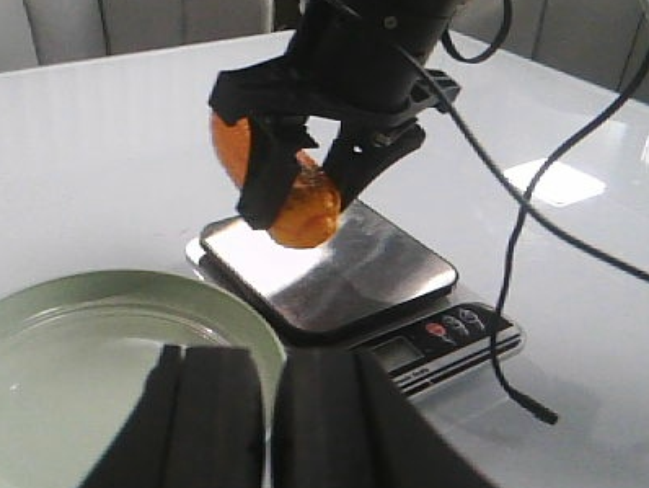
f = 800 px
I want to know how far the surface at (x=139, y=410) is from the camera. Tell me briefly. Somewhere near 3.7 in.
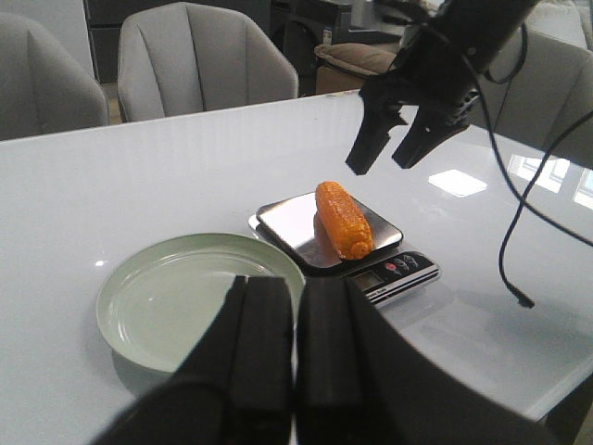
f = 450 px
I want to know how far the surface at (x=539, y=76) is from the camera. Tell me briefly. Somewhere near 42.9 in.
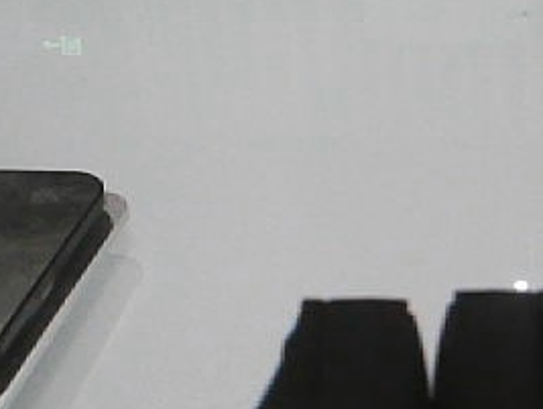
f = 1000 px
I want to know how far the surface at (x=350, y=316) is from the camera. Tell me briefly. Somewhere near 4.6 in.
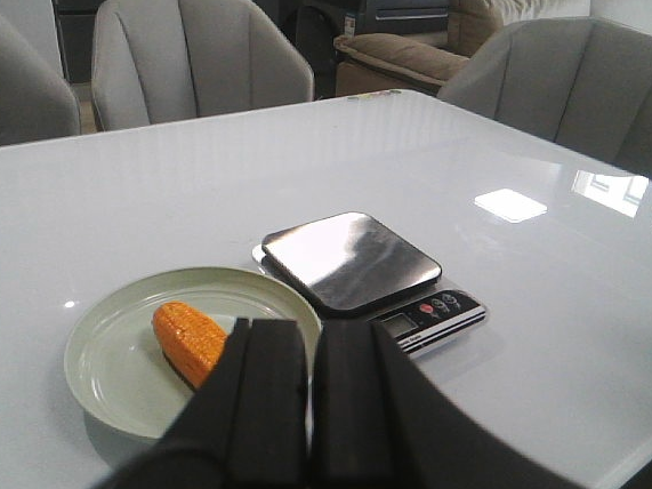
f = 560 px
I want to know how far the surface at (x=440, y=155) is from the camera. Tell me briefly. Somewhere near 34.9 in.
